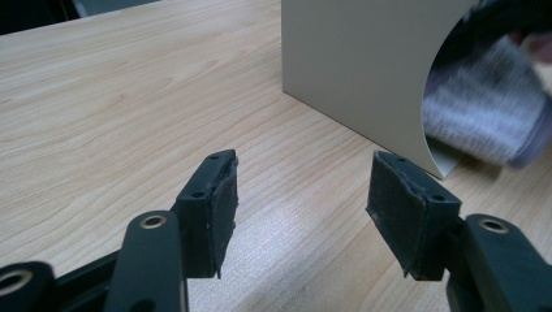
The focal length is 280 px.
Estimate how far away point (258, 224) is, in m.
0.146
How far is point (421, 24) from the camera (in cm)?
13.5
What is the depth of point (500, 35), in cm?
13.7
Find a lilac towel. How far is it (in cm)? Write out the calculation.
Pixel: (487, 103)
Edge pixels: (463, 60), (509, 164)
Apparent size = √((509 − 463)² + (164 − 60)²) = 114 px
Real size ≈ 6.6 cm
Distance from the camera = focal length × real size ÷ apparent size = 280 × 6.6 ÷ 114 = 16.2 cm
